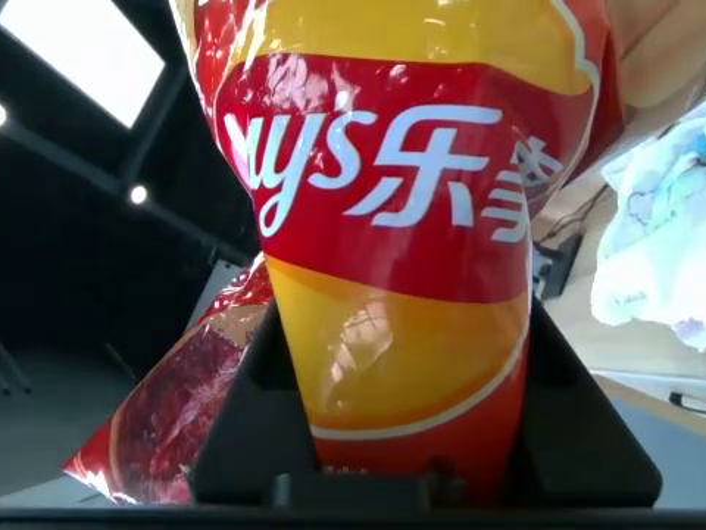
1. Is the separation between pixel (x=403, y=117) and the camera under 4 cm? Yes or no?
No.
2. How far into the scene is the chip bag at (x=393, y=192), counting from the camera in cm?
6.6
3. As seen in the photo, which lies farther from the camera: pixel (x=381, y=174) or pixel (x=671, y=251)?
pixel (x=671, y=251)
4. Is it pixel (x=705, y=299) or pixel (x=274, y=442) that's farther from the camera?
pixel (x=705, y=299)
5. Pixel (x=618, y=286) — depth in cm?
48.9
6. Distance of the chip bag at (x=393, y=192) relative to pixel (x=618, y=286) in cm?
50.3
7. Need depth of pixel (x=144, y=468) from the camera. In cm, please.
11.0
